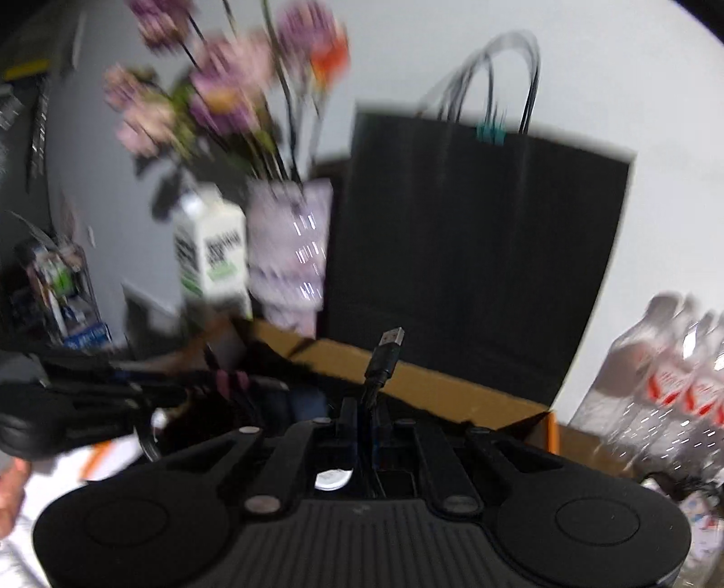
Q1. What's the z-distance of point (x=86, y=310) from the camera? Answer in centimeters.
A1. Approx. 130.3 centimeters

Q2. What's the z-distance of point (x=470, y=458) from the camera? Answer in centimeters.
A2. Approx. 7.9 centimeters

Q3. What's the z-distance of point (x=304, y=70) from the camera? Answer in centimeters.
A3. Approx. 21.4 centimeters

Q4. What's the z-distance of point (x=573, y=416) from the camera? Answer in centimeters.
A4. Approx. 38.1 centimeters

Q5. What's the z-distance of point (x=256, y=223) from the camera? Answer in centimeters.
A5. Approx. 35.3 centimeters

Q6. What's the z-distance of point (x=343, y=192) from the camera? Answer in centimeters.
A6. Approx. 30.7 centimeters

